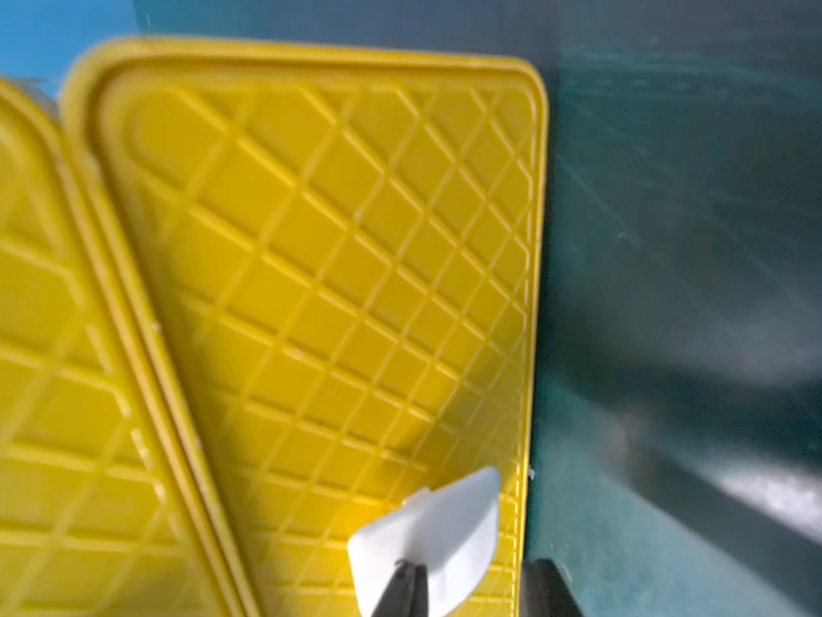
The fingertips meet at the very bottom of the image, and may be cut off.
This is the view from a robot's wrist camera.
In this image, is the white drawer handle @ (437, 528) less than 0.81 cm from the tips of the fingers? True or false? false
